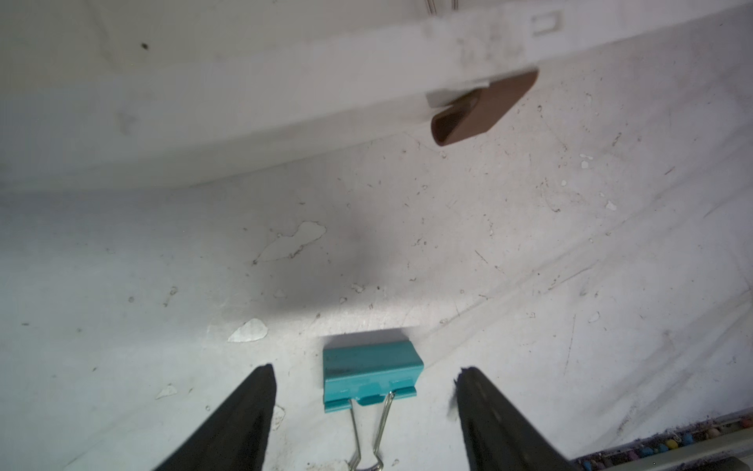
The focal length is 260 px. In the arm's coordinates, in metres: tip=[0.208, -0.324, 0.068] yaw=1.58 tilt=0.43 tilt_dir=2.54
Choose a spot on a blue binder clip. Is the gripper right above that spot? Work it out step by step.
Blue binder clip: at (370, 373)
Spot straight below the gripper: (348, 321)
Offset right in the picture ≈ 0.008 m
Offset up in the picture ≈ -0.018 m
Picture right, in the arm's axes = (cos(yaw), sin(yaw)) = (cos(1.58), sin(1.58)) = (-0.009, 1.000)
Picture up, in the arm's axes = (-sin(yaw), cos(yaw)) = (-1.000, -0.009)
Move = offset right × picture right + offset up × picture up = 0.008 × (-0.009, 1.000) + (-0.018) × (-1.000, -0.009) = (0.018, 0.008) m
New position = tip + move = (0.208, -0.324) + (0.018, 0.008) = (0.226, -0.316) m
Distance to move = √(0.018² + 0.008²) = 0.01970 m
Lined up (within 0.02 m)? 0.01970 < 0.02, so yes
